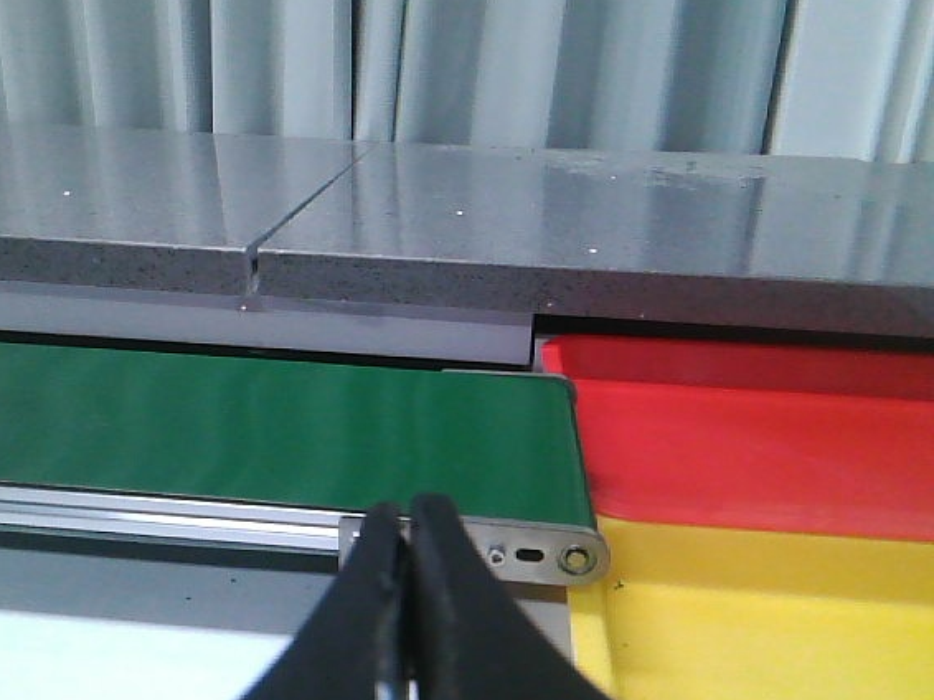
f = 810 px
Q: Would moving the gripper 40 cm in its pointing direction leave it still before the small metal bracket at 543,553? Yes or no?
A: no
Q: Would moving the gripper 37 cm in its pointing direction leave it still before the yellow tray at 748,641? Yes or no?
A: no
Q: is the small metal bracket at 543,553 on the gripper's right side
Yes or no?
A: yes
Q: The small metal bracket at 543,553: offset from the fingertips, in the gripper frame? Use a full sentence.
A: Measured from the fingertips in the gripper's frame, the small metal bracket at 543,553 lies 5.6 cm right, 13.3 cm down and 19.2 cm forward.
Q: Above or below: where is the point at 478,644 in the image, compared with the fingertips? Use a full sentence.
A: The point at 478,644 appears below the fingertips in the image.
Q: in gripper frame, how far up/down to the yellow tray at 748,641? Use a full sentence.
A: The TCP, moving up or down in the gripper frame to center on the yellow tray at 748,641, needs to go 18.9 cm down.
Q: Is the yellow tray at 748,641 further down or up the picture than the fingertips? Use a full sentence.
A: In the picture, the yellow tray at 748,641 appears further down.
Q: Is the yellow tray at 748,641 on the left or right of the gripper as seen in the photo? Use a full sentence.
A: For alignment with the yellow tray at 748,641, the direction of travel is right.
